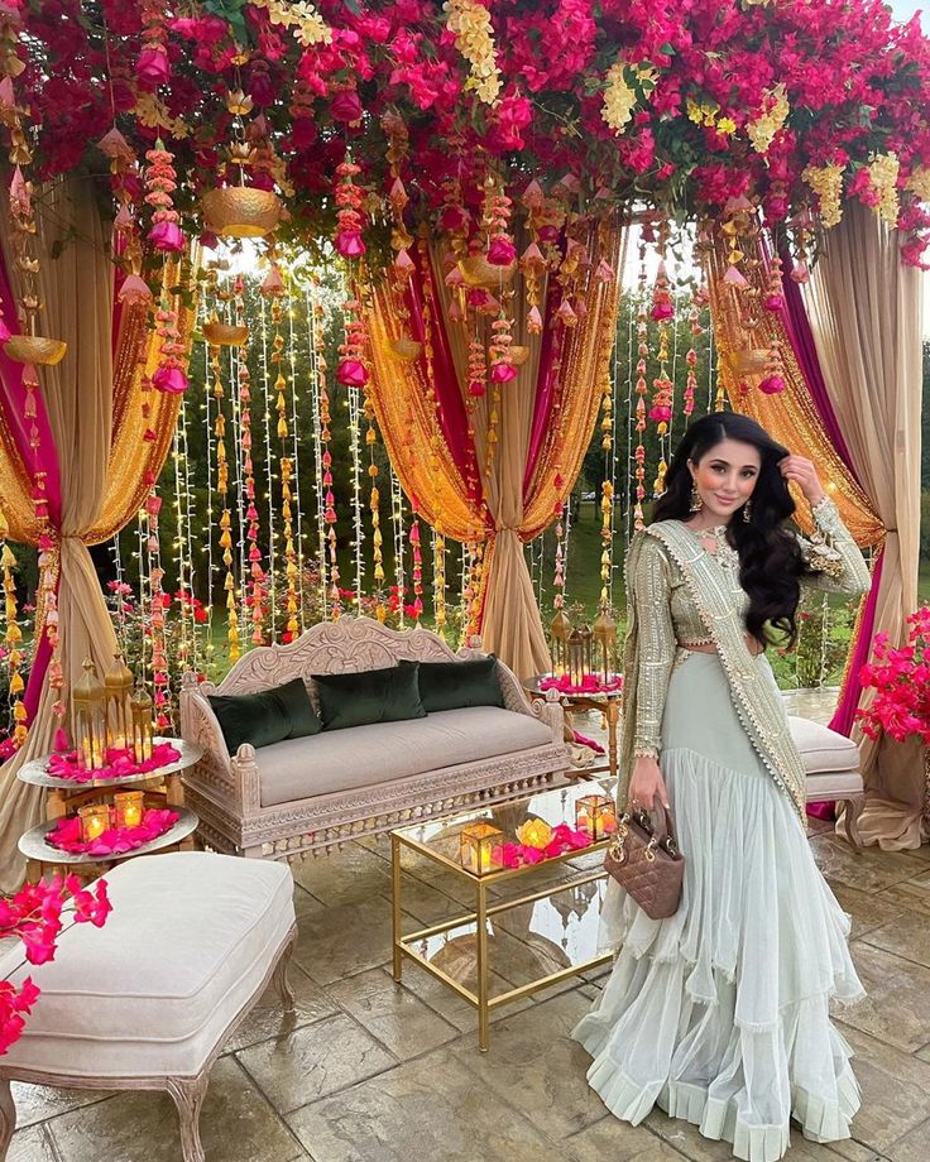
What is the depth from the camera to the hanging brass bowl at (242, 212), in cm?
293.4
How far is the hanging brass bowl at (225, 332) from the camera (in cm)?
365.3
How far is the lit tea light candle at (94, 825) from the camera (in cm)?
316.2
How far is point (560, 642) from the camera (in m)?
4.73
